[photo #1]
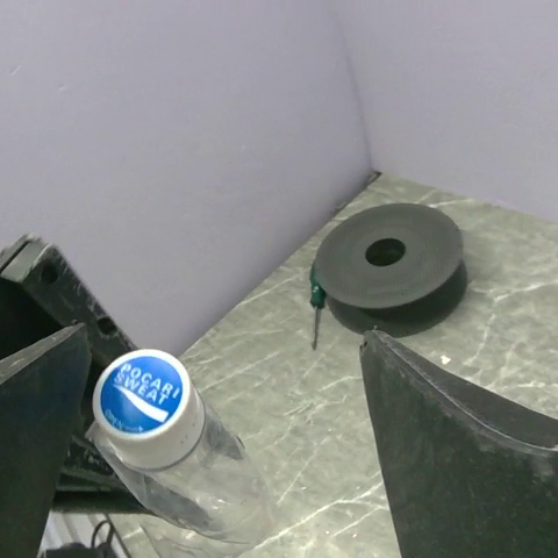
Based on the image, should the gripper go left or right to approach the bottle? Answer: left
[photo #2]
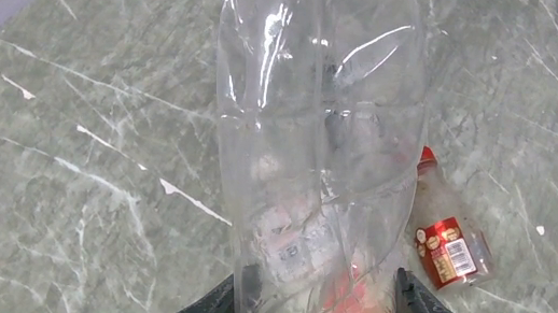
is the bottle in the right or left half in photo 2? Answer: right
